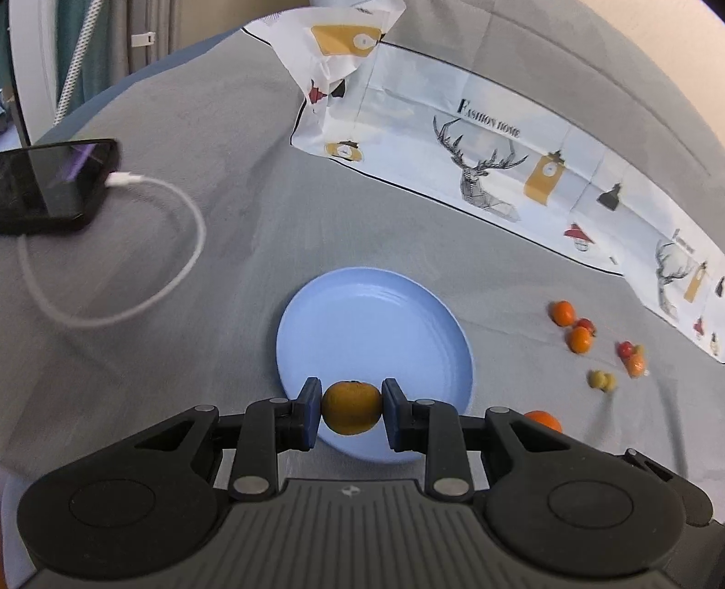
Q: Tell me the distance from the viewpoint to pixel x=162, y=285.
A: About 19.9 cm.
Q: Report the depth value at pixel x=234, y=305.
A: About 30.5 cm.
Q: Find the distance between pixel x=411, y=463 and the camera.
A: About 27.2 cm.
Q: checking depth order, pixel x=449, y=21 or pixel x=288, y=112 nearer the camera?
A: Pixel x=288, y=112.
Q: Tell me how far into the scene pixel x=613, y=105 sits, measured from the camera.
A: About 42.9 cm.
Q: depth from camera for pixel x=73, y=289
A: About 13.1 cm.
